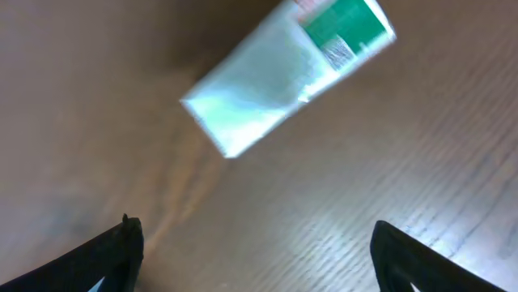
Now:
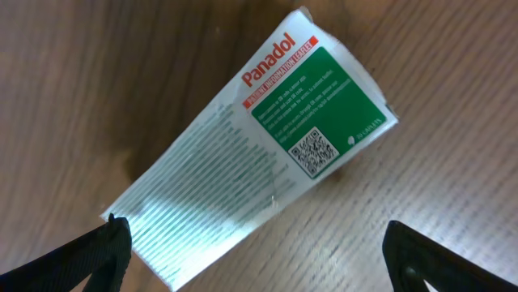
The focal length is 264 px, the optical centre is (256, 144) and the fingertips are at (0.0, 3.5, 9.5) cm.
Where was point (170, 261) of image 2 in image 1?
[226, 131]
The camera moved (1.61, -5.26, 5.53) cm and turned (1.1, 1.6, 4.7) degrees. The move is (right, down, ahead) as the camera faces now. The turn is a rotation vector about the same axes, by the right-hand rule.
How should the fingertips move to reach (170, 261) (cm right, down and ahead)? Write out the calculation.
In image 1: (226, 131)
Lens distortion: small
With the camera's turn undone = (226, 131) rotated by (-1.1, -1.6, -4.7) degrees = (218, 139)
Parallax in y = 139 - 261 = -122 px
Pixels from centre = 139 - 144 = -5 px
Depth = (focal length · move down - pixels from centre · move ahead) / parallax = (264 · (-5.26) - (-5) · 5.53) / (-122) = (-1388.64 - (-27.65)) / (-122) = -1360.99 / (-122) = 11.2 cm
Right of the camera = (x - centre x) · depth / focal length = (170 - 256) · 11.2 / 264 = -3.6 cm
Down from the camera = (y - centre y) · depth / focal length = (261 - 144) · 11.2 / 264 = 5.0 cm
Offset = (right, down, depth) - fingertips = (-3.6, 5.0, 11.2) - (0.0, 3.5, 9.5) = (-3.6, 1.5, 1.7) cm
Between the fingers? no
